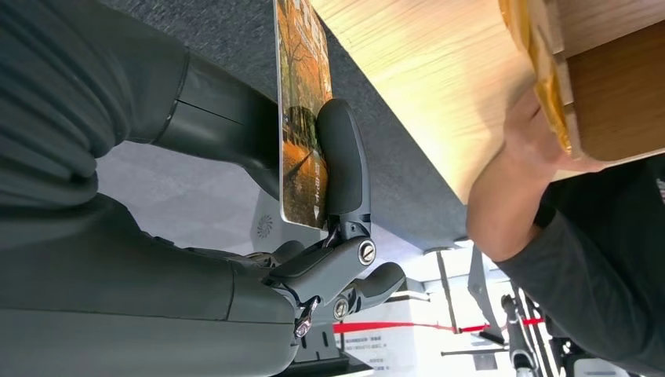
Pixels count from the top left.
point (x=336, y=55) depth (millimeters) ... 1159
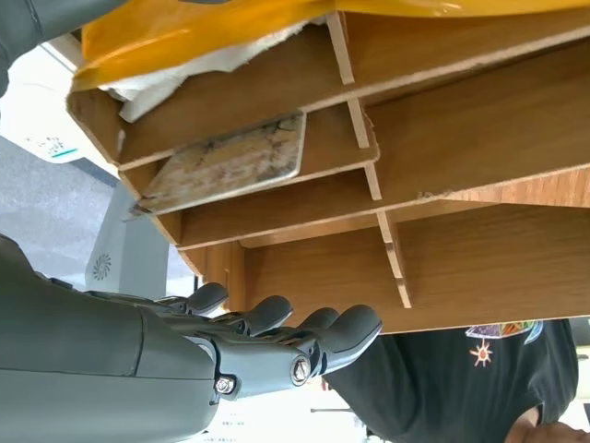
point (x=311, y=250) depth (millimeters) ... 272
